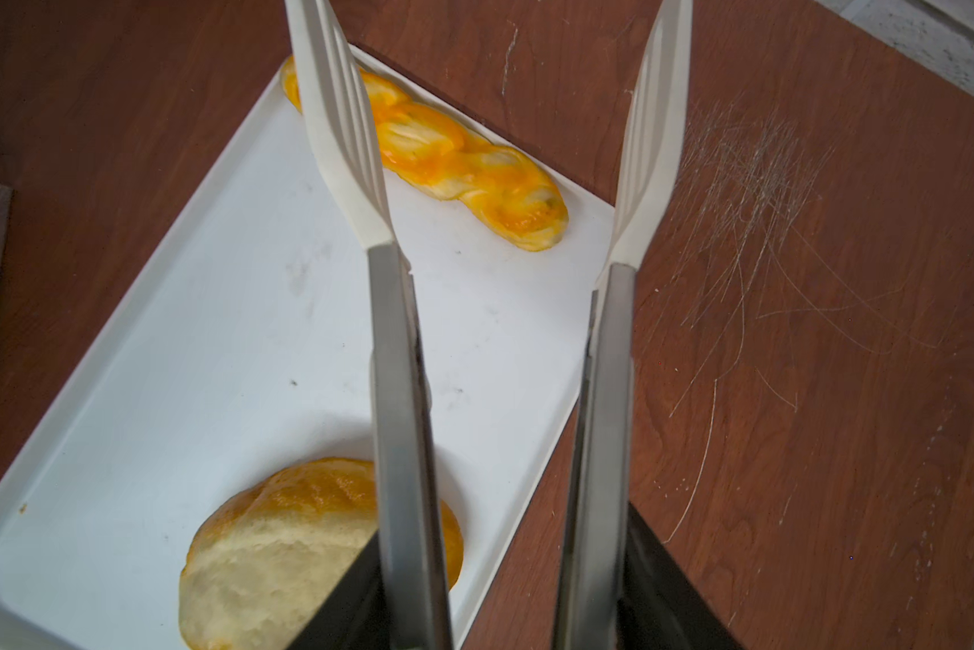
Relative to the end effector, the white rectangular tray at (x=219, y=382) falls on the left.
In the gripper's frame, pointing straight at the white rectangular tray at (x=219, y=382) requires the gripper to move down.
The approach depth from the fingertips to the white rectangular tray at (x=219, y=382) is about 12.6 centimeters.
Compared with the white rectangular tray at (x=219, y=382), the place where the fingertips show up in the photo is lower.
